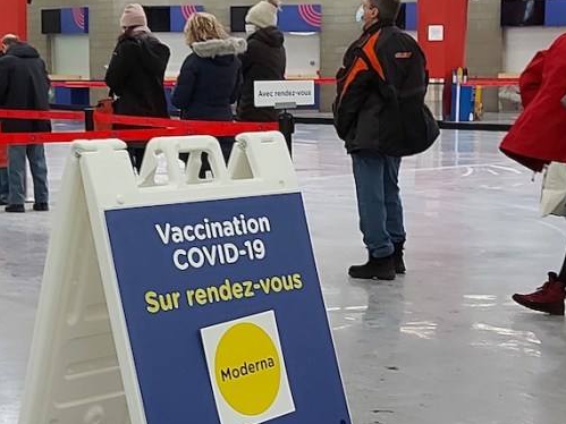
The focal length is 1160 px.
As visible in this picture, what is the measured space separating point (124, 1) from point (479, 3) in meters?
7.01

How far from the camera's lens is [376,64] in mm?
5613

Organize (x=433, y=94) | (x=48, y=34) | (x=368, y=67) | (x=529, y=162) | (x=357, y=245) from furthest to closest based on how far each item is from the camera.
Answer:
(x=48, y=34) → (x=433, y=94) → (x=357, y=245) → (x=368, y=67) → (x=529, y=162)

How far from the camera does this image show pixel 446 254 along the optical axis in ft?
22.2

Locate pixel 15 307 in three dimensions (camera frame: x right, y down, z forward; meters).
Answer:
(-1.21, 0.43, 5.17)

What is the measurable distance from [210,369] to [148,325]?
154 millimetres

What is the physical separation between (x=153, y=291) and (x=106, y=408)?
1.36ft

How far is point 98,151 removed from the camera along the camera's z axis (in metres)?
2.09

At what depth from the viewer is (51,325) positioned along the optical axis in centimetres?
216

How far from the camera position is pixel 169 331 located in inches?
79.7

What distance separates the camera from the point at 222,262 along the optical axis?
2173 millimetres

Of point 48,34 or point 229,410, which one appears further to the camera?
point 48,34

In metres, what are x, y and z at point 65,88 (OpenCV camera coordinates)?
(-4.66, -2.64, 24.59)

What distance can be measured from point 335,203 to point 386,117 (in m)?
3.35

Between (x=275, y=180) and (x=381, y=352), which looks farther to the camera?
(x=381, y=352)

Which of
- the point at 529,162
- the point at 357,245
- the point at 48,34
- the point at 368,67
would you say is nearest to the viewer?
the point at 529,162

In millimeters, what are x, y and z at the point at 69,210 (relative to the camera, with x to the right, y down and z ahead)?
(-394, -3, 2122)

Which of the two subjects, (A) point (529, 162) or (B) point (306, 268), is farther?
(A) point (529, 162)

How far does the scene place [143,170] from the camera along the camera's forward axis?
2.21 meters

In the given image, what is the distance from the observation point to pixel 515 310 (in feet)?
17.4

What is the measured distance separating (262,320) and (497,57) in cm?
2058

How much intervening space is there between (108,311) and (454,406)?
1.93m

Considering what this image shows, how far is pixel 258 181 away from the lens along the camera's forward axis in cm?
234
